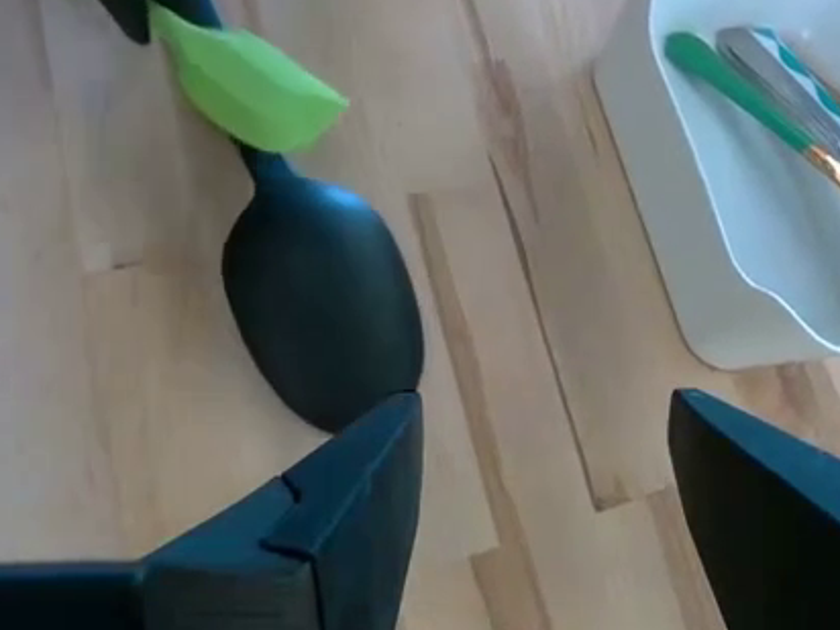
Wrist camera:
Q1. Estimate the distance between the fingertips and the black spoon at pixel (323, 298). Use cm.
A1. 16.2 centimetres

